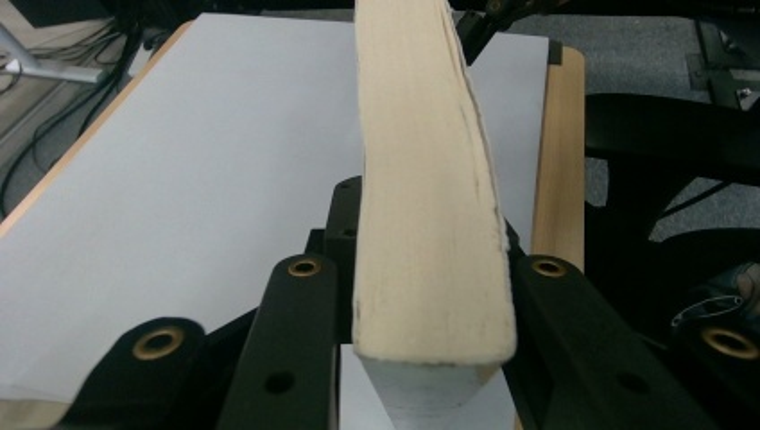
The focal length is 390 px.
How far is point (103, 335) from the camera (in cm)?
32.6
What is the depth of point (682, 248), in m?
0.377
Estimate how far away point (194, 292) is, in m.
0.337
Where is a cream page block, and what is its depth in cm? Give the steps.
Position in the image: (431, 180)
Edge pixels: (361, 215), (502, 215)
Apparent span = 502 - 361 = 141 px
Real span ≈ 2.6 cm
Depth = focal length * real span / apparent span = 390 * 2.6 / 141 = 7.2 cm
